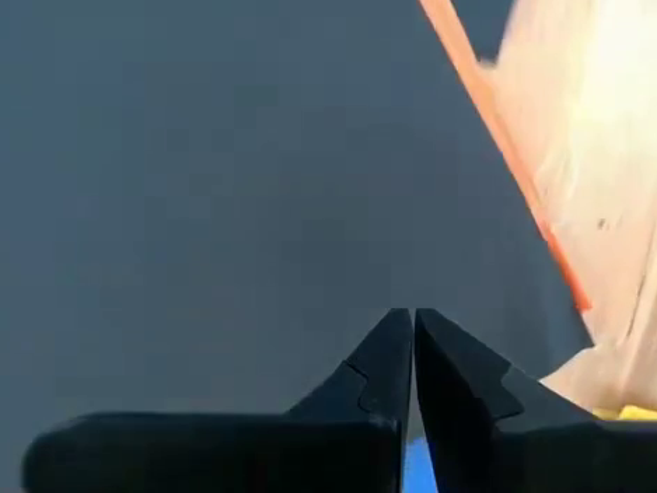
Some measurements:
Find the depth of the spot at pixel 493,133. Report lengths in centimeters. Maybe 14.0 cm.
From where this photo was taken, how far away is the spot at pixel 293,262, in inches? The depth is 5.4 in.
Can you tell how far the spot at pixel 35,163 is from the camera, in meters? Somewhere near 0.131 m.
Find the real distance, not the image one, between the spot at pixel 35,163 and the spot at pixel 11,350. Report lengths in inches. About 2.1 in.
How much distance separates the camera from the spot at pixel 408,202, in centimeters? 13.9 cm.
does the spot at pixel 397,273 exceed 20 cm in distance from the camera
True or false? False
